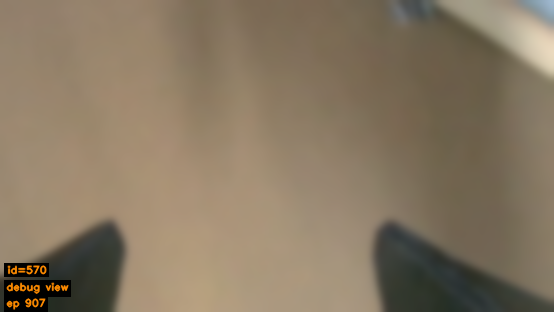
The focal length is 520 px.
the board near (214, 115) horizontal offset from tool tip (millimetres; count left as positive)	16
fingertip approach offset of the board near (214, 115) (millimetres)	98
